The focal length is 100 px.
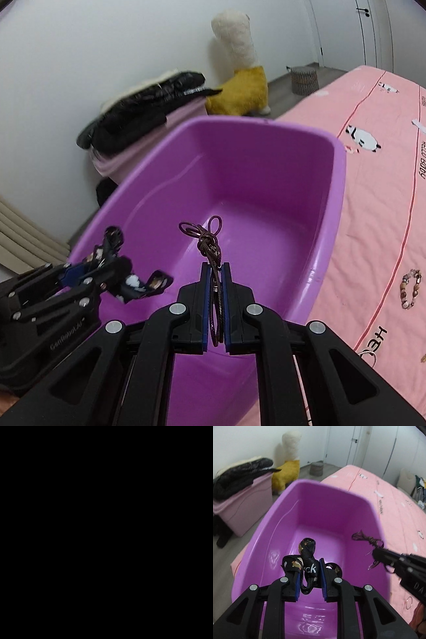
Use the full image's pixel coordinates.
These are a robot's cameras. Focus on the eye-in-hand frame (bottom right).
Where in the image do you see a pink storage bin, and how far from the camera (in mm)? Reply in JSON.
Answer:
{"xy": [245, 507], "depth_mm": 712}

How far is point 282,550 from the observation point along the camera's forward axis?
0.273 m

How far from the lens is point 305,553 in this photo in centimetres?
11.0

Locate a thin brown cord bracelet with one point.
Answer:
[365, 538]

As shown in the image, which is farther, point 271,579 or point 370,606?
point 271,579

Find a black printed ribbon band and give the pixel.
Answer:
(307,550)

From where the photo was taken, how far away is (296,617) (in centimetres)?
20.7

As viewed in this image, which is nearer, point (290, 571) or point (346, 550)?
point (290, 571)

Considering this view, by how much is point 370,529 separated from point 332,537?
0.178 meters

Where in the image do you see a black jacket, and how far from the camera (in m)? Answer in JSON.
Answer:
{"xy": [237, 476], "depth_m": 0.525}

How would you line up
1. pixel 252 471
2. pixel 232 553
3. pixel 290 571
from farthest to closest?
pixel 232 553
pixel 252 471
pixel 290 571

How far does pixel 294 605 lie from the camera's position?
0.231m

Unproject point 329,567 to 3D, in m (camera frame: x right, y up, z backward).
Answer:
(0.012, -0.037, -0.103)

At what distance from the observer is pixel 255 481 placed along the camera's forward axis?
0.658 m

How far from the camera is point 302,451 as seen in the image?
5.349 ft

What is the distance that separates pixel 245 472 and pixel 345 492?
0.871 meters

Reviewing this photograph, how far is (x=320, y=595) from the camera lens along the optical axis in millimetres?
264

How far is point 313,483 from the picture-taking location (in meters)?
0.275

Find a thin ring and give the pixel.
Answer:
[409,602]

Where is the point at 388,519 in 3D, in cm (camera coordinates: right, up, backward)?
(47.5, 9.1, -56.3)

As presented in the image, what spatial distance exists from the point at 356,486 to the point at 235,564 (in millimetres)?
910

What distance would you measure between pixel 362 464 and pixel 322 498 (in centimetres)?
216.7

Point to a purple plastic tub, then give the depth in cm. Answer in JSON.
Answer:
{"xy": [368, 503], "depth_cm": 27.6}
